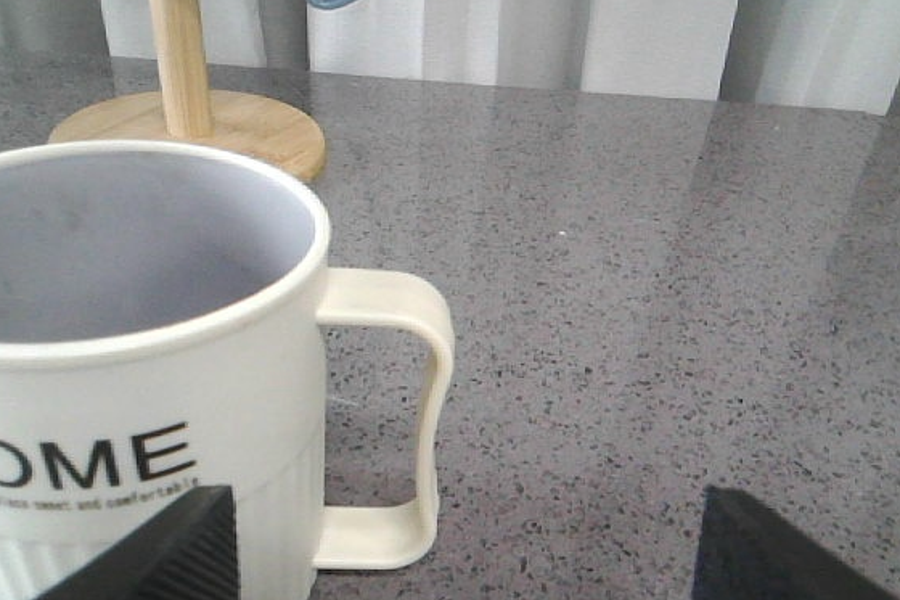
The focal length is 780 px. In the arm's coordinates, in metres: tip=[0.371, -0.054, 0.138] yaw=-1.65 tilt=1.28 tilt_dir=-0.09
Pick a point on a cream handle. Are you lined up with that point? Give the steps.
Cream handle: at (400, 422)
Where the gripper would land, going straight down: below the picture
Gap right in the picture: about -0.022 m
Gap up in the picture: about 0.114 m
Picture right, in the arm's axes = (cos(yaw), sin(yaw)) = (cos(-1.65), sin(-1.65)) = (-0.079, -0.997)
Picture up, in the arm's axes = (-sin(yaw), cos(yaw)) = (0.997, -0.079)
Move = gap right * picture right + gap up * picture up = -0.022 * (-0.079, -0.997) + 0.114 * (0.997, -0.079) = (0.115, 0.013) m
New position = tip + move = (0.371, -0.054) + (0.115, 0.013) = (0.486, -0.041) m
Length of the move = sqrt(0.115^2 + 0.013^2) = 0.116 m
Lined up (within 0.02 m)? 0.116 >= 0.02, so no
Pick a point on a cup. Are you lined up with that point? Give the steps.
Cup: at (121, 356)
Where the gripper would land, going straight down: below the picture
Gap right in the picture: about -0.054 m
Gap up in the picture: about 0.021 m
Picture right, in the arm's axes = (cos(yaw), sin(yaw)) = (cos(-1.65), sin(-1.65)) = (-0.079, -0.997)
Picture up, in the arm's axes = (-sin(yaw), cos(yaw)) = (0.997, -0.079)
Move = gap right * picture right + gap up * picture up = -0.054 * (-0.079, -0.997) + 0.021 * (0.997, -0.079) = (0.025, 0.052) m
New position = tip + move = (0.371, -0.054) + (0.025, 0.052) = (0.396, -0.002) m
Length of the move = sqrt(0.025^2 + 0.052^2) = 0.058 m
Lined up (within 0.02 m)? 0.058 >= 0.02, so no
